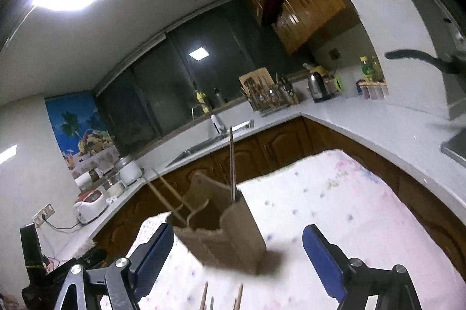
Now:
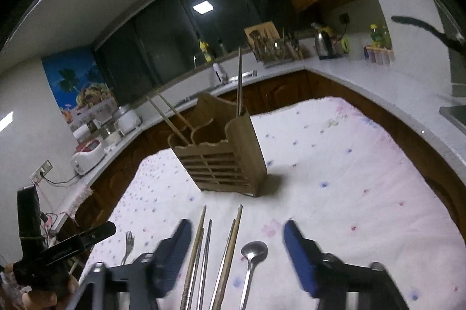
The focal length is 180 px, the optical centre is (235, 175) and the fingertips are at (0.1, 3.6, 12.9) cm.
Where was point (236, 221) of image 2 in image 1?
[237, 301]
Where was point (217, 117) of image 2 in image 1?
[212, 198]
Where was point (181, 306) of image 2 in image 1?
out of view
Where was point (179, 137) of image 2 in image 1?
[176, 217]
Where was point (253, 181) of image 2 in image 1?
[252, 262]
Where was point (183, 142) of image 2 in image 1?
[181, 222]
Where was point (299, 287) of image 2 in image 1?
out of view
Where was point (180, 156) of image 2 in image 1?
[178, 235]
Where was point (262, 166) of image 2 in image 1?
[260, 245]
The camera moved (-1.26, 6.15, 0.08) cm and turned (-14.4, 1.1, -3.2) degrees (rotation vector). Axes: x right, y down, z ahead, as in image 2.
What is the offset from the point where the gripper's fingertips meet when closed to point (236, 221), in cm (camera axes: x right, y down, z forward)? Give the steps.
In image 1: (237, 301)
Lens distortion: too large to triangulate
Depth ≈ 27.2 cm
Right of the camera ≈ 0.1 cm
Down from the camera ≈ 7.2 cm
From the fingertips = (right, down, depth) − fingertips = (0.1, 7.2, 27.2) − (0.1, 3.6, 12.9) = (0.0, 3.6, 14.3) cm
Would closing now pinch that exact spot? no
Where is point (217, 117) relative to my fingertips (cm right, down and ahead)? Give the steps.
In image 1: (212, 198)
Lens distortion: too large to triangulate
Depth ≈ 29.7 cm
Right of the camera ≈ -3.2 cm
Down from the camera ≈ -10.0 cm
From the fingertips = (right, down, depth) − fingertips = (-3.2, -10.0, 29.7) − (0.1, 3.6, 12.9) = (-3.3, -13.6, 16.8) cm
Would closing now pinch that exact spot? no
